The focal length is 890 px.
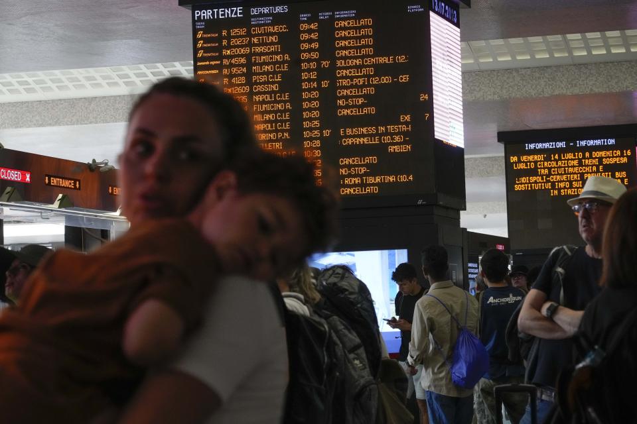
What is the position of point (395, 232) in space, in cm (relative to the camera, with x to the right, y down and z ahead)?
(62, 17, 713)

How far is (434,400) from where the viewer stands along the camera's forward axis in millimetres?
5930

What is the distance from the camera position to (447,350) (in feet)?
19.1

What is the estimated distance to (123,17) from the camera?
8.48 metres

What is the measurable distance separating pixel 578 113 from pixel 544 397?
9593 millimetres

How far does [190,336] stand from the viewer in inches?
36.4

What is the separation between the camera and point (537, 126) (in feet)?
44.1

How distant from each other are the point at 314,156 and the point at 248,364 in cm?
617

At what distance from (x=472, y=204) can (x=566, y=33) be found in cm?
1747

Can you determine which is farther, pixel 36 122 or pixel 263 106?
pixel 36 122

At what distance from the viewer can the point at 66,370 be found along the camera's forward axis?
0.88 metres

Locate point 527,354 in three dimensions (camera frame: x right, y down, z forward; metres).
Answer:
(0.92, 0.63, 3.93)

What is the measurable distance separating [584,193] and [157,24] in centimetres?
598

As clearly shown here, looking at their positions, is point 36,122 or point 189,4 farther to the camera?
point 36,122

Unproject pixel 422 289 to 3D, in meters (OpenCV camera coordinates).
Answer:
(0.85, 0.64, 7.30)

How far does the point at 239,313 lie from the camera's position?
97cm

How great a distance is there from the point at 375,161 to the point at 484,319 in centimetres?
155

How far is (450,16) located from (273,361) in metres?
6.74

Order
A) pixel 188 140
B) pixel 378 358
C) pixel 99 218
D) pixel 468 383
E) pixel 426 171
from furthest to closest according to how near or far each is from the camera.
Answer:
pixel 99 218
pixel 426 171
pixel 468 383
pixel 378 358
pixel 188 140

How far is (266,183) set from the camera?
1012 millimetres

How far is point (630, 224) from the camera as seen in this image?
93.7 inches

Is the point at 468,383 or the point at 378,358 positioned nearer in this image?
the point at 378,358

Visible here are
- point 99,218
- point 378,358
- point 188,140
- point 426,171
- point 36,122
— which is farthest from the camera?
point 36,122
